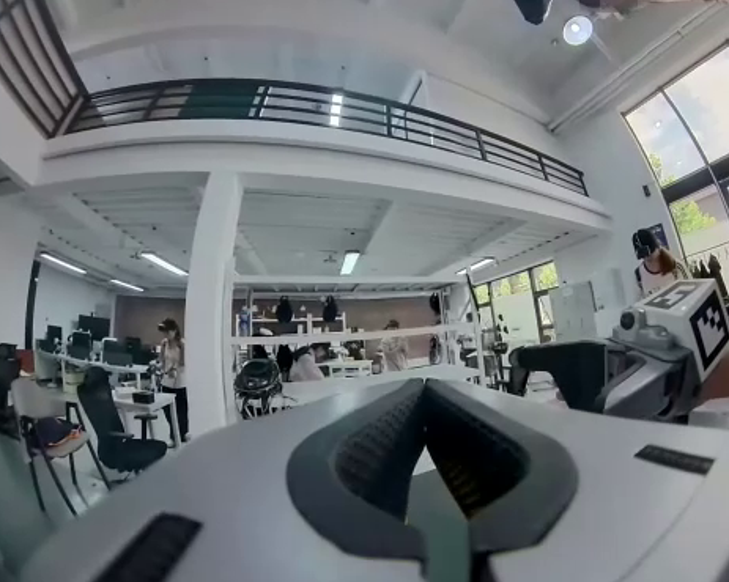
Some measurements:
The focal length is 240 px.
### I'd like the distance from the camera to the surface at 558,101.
around 287.2 centimetres

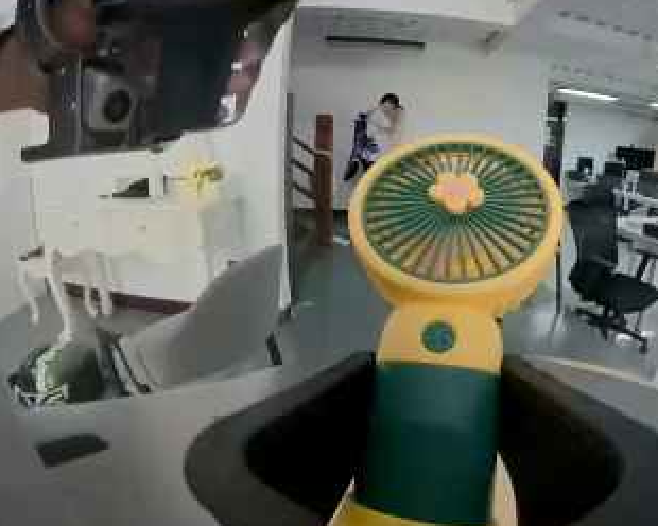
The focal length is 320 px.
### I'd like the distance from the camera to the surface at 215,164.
around 157.1 centimetres

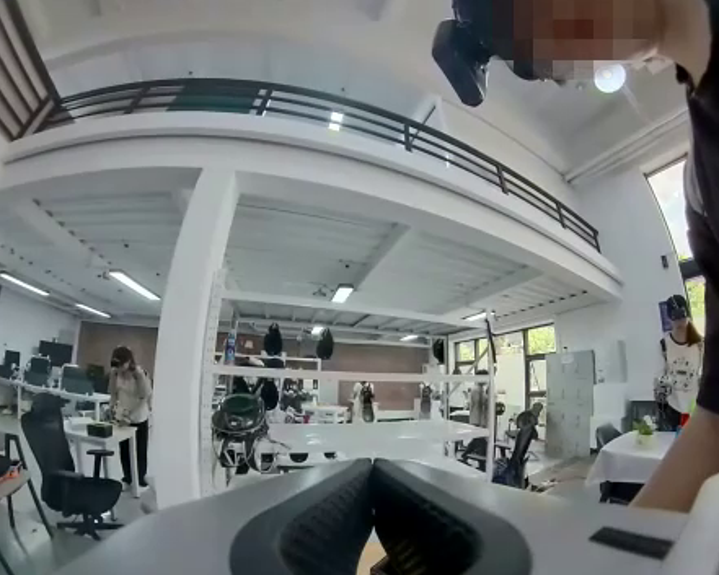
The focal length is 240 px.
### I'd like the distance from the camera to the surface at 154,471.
around 81.7 centimetres

